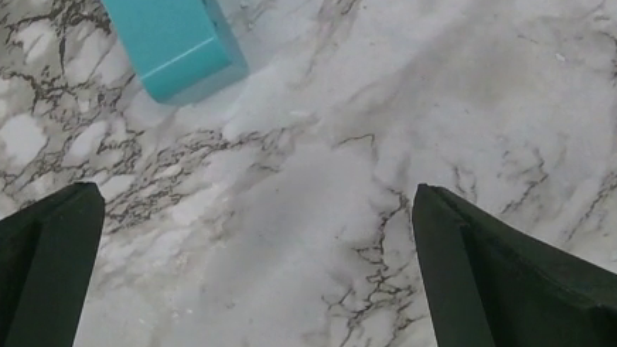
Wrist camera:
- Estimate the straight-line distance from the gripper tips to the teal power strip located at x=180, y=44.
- 65mm.
